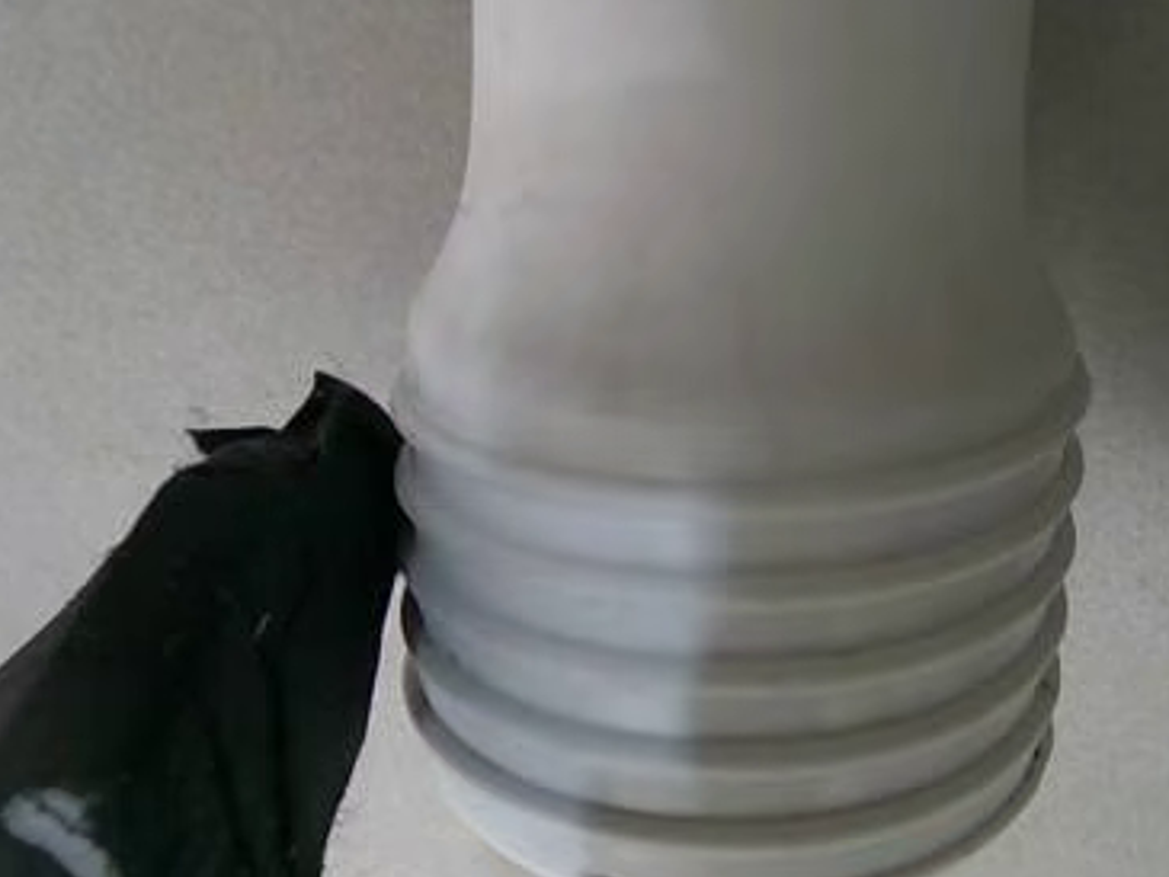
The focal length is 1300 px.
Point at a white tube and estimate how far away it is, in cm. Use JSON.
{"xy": [738, 398], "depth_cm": 7.0}
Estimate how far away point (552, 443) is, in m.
0.073
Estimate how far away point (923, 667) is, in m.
0.074
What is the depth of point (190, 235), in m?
0.114
